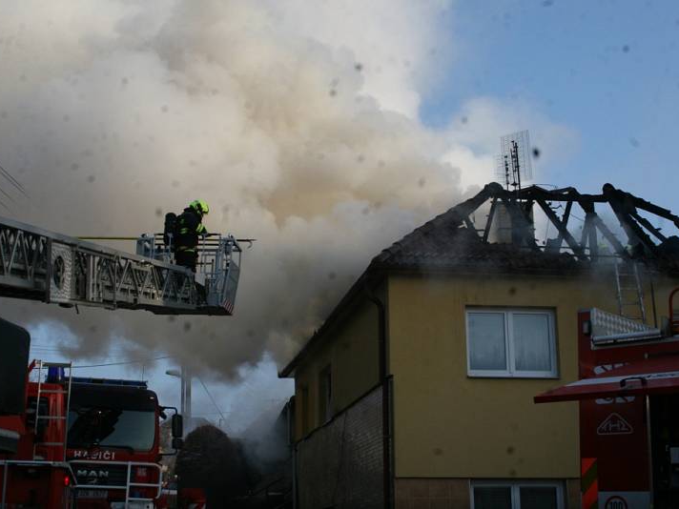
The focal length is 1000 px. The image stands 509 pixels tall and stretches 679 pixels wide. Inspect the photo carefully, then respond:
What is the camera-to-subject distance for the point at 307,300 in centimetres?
1814

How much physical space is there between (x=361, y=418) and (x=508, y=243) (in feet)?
11.4

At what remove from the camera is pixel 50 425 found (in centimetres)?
1087

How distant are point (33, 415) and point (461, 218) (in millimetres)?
7429

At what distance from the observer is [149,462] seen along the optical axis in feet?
42.2

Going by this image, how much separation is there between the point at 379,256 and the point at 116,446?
4.26 metres

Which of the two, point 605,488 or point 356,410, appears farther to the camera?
point 356,410

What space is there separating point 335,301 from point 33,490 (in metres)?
9.79

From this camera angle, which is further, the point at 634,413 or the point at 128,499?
the point at 128,499

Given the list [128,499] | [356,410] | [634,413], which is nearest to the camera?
[634,413]

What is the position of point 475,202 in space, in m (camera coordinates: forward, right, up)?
(16.18, 2.20, 0.84)

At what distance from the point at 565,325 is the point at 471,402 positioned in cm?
173

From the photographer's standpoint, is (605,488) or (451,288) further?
(451,288)

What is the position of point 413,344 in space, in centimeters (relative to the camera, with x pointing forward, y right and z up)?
(1367, 101, -123)

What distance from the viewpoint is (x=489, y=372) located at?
13.7m

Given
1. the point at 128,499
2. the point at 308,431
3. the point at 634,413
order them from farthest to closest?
the point at 308,431 → the point at 128,499 → the point at 634,413

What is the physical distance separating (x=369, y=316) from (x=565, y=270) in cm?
309

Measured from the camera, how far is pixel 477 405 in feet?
44.1

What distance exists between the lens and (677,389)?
6.19 metres

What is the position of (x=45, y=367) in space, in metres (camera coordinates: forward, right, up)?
(11.62, -3.42, -1.31)

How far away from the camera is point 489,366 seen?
45.0 ft

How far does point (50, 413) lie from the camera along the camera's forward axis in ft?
36.2

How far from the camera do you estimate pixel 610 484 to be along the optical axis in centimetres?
688
